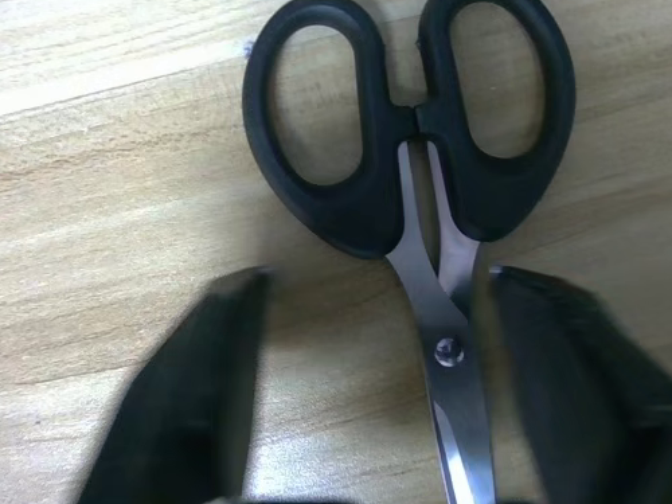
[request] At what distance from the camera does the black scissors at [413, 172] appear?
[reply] About 4.4 inches from the camera.
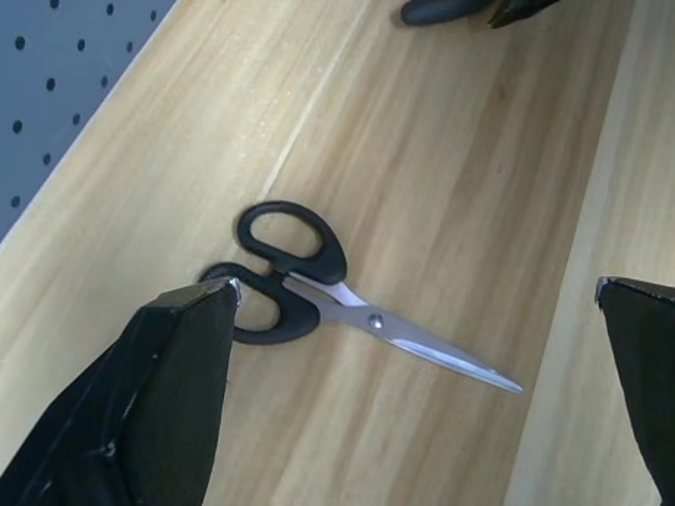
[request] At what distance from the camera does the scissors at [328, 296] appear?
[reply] About 10.0 inches from the camera.
